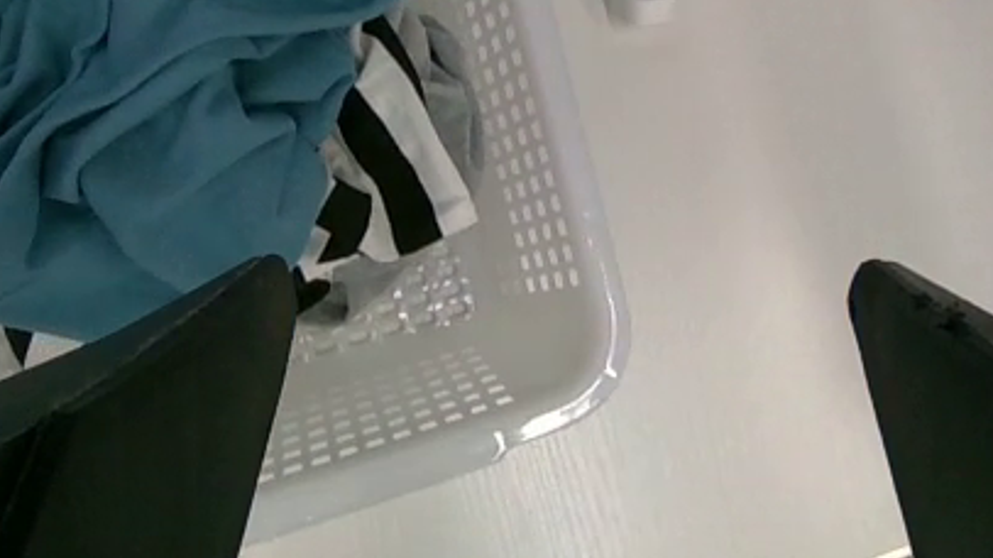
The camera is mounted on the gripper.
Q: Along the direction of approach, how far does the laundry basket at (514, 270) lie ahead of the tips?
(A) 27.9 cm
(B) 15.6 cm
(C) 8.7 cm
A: B
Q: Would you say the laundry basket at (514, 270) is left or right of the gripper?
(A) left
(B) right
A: A
